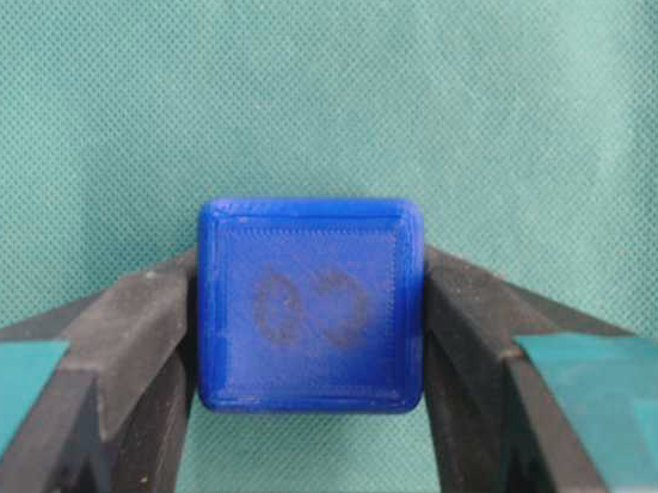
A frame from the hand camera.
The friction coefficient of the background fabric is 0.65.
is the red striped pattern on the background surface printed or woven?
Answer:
There are no red stripes; the background surface is a plain teal-green with a fine dotted texture.
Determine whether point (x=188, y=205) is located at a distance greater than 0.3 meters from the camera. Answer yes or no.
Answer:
no
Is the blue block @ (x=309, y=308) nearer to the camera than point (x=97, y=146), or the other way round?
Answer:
the blue block @ (x=309, y=308)
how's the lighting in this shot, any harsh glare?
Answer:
The lighting is soft and fairly even, with no harsh glare.
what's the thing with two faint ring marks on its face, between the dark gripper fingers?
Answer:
A blue block
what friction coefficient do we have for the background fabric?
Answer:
The background fabric's friction coefficient is 0.65.
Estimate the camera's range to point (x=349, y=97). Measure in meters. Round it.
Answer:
0.17 meters
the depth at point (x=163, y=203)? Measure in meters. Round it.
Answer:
0.16 meters
